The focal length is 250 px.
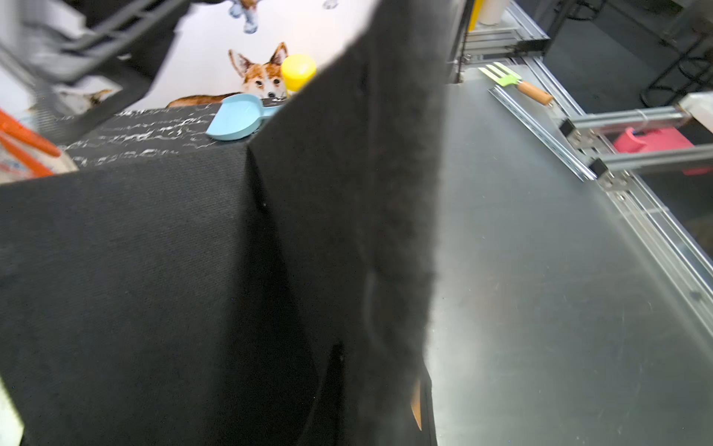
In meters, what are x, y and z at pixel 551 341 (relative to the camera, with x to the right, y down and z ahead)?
(0.288, 0.165, 0.354)

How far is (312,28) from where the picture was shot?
583 mm

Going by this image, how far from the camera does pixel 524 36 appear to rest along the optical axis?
70.5 centimetres

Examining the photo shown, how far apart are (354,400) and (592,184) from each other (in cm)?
64.4

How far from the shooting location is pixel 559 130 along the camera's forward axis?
557mm

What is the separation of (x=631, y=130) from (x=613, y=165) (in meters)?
0.14

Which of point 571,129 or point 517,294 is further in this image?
point 571,129

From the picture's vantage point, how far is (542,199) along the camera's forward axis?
473 mm

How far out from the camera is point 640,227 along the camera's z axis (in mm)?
439

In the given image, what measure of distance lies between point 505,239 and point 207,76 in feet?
2.54

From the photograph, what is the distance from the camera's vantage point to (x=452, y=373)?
338mm

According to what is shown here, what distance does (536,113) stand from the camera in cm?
58.4

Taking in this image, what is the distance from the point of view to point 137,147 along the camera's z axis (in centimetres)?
57.8

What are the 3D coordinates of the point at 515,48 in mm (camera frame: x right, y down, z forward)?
(475, -449, 706)

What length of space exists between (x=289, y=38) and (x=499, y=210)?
588 mm

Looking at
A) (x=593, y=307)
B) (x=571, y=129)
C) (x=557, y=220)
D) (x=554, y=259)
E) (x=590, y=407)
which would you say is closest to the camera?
(x=590, y=407)

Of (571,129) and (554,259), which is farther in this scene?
(571,129)

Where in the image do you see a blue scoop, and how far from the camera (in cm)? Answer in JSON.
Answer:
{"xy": [239, 120], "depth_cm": 59.9}

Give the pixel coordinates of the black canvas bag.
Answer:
(135,270)
